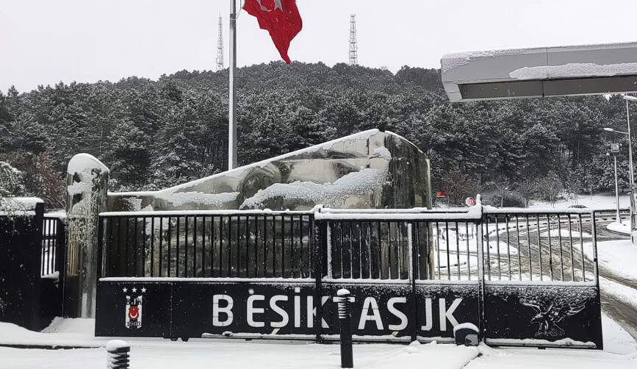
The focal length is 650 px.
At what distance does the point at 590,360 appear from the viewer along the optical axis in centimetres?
788

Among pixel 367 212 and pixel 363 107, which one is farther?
pixel 363 107

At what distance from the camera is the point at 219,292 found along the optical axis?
9.28m

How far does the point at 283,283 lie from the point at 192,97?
67426 mm

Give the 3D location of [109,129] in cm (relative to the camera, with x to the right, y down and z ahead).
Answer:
(-2219, -587, 6860)

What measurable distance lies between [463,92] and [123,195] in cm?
606

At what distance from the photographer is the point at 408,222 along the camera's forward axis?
29.2 feet

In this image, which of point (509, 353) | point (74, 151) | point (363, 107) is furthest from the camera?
point (363, 107)

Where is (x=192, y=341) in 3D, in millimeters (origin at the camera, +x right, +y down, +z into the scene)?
(-1804, 2234, 9391)

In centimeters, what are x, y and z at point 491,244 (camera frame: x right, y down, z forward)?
(256, 88, 978)

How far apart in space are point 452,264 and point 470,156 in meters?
72.8

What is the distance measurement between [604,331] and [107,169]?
8507 mm

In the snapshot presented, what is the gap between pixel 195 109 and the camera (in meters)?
68.8

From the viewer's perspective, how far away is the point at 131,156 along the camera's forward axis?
6581 centimetres

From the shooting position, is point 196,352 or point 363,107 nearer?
point 196,352

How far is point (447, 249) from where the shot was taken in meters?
8.65

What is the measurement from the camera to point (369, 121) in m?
75.3

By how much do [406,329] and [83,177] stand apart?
5.68 m

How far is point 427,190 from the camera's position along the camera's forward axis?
466 inches

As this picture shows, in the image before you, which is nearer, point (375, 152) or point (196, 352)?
point (196, 352)

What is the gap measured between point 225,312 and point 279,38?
903 centimetres

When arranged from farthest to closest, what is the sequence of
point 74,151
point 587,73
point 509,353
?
point 74,151, point 587,73, point 509,353

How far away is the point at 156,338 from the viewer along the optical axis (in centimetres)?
947
